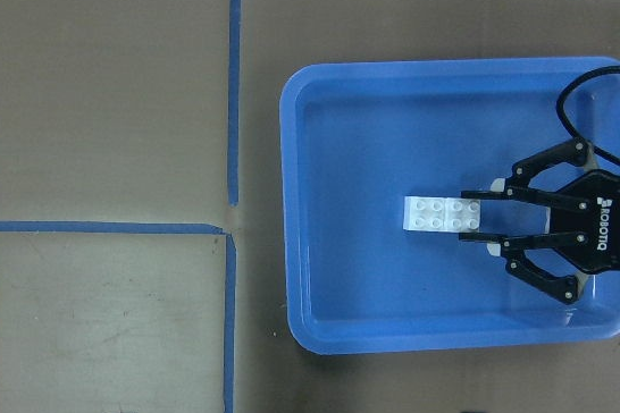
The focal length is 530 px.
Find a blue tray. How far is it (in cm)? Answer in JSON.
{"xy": [376, 134], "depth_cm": 50.9}
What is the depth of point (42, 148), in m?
0.501
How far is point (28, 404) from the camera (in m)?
0.516
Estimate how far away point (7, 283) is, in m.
0.508
